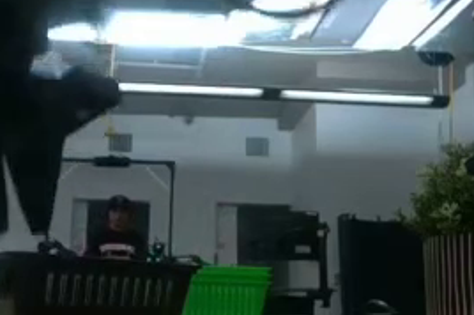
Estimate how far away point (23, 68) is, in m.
0.310
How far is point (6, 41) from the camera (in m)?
0.298
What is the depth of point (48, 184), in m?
0.304
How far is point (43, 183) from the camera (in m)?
0.305
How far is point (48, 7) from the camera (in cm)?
28.0
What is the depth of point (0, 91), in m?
0.312
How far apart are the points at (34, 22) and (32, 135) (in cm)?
5.8
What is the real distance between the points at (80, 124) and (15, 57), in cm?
7.5
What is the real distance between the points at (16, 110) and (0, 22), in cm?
5.2
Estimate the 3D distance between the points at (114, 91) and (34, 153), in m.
0.069
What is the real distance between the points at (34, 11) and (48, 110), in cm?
5.0
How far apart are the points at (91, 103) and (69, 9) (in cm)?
9.3
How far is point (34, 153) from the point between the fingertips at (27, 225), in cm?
4.4
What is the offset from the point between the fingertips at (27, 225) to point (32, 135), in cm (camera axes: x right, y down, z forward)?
-0.2, -5.0, 2.0
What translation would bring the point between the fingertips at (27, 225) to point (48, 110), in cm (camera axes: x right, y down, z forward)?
0.8, -6.2, 1.5
